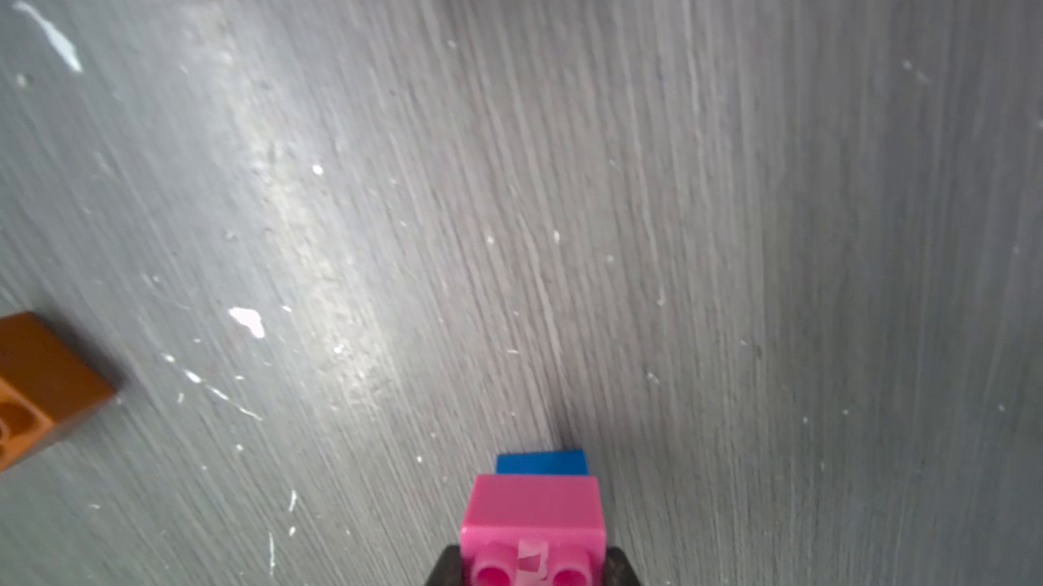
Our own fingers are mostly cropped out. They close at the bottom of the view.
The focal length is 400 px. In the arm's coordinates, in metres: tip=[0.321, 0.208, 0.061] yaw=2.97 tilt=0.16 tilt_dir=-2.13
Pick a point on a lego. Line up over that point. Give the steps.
Lego: at (535, 535)
Where the gripper would land: (551, 566)
Error right in the image: about -0.004 m
Error up in the image: about 0.012 m
Image right, in the arm's axes = (cos(yaw), sin(yaw)) = (cos(2.97), sin(2.97)) = (-0.985, 0.171)
Image up, in the arm's axes = (-sin(yaw), cos(yaw)) = (-0.171, -0.985)
Move = error right * image right + error up * image up = -0.004 * (-0.985, 0.171) + 0.012 * (-0.171, -0.985) = (0.002, -0.013) m
New position = tip + move = (0.321, 0.208) + (0.002, -0.013) = (0.323, 0.195) m
Length of the move = sqrt(0.002^2 + (-0.013)^2) = 0.013 m
Lined up before the move (within 0.02 m)? 0.013 < 0.02, so yes
